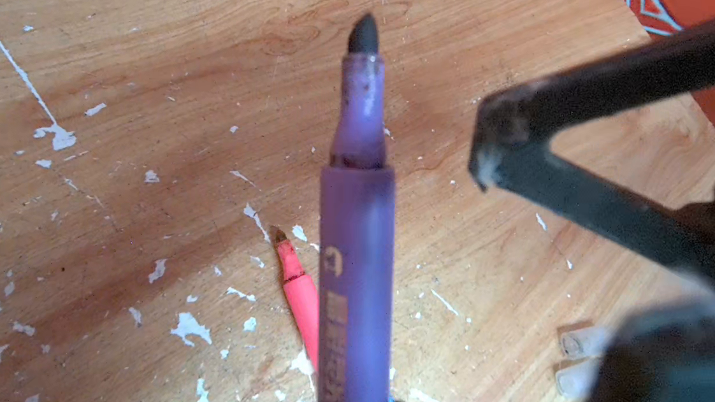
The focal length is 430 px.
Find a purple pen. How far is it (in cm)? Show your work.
Position in the image: (357, 178)
Edge pixels: (320, 297), (391, 298)
Size in pixels = sqrt((391 - 320)^2 + (298 - 297)^2) = 71 px
Physical size ≈ 1.4 cm
Depth = focal length * physical size / size in pixels = 430 * 1.4 / 71 = 8.5 cm
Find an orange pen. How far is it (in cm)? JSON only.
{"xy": [297, 284], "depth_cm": 21.4}
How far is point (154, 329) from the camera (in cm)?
19.5
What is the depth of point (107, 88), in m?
0.224
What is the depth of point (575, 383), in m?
0.260
